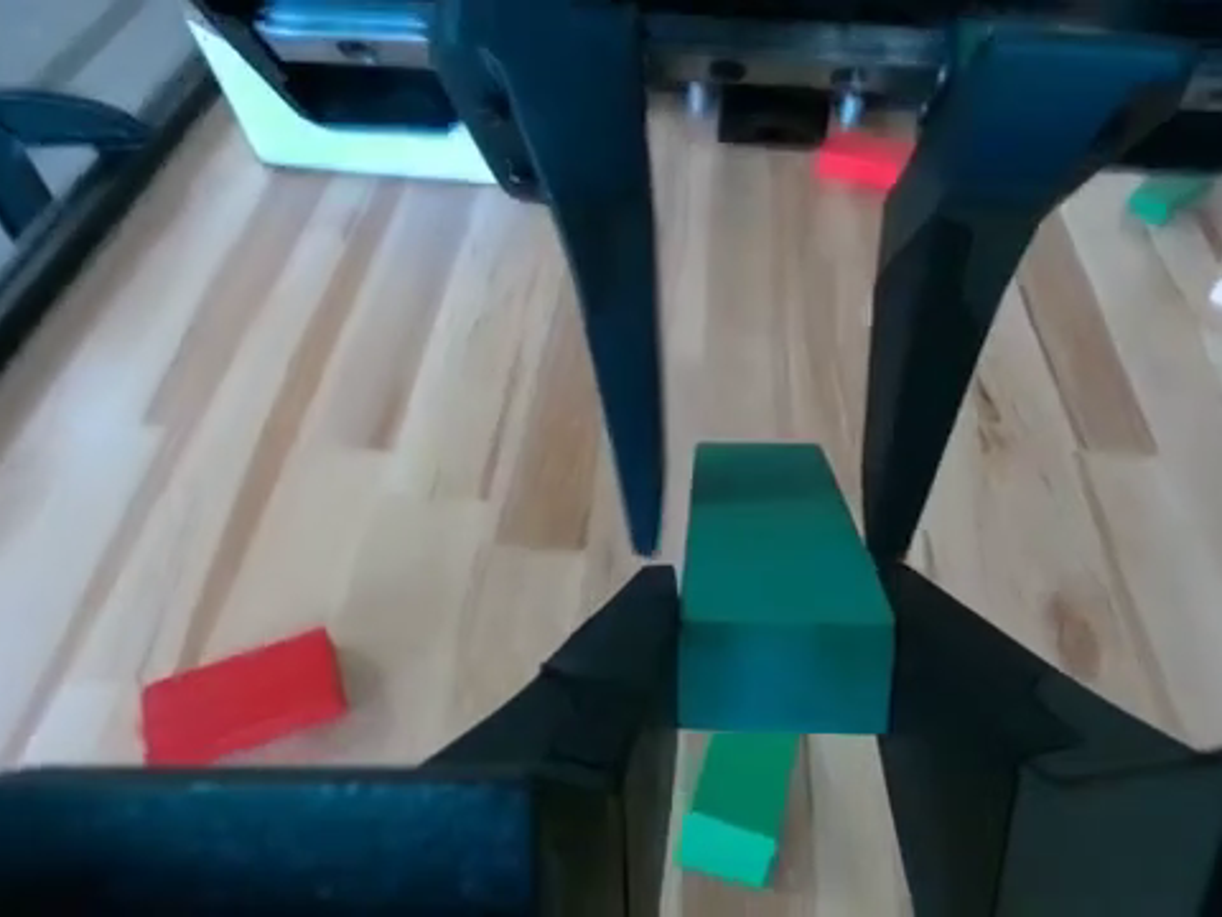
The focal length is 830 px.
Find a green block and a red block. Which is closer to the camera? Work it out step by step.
Green block: pixel (785, 610), depth ≈ 9.1 cm
Red block: pixel (260, 696), depth ≈ 27.9 cm
Depths: 9.1 < 27.9
Closer to the camera: green block
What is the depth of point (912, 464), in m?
0.13
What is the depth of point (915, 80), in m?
0.12
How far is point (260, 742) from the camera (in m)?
0.28
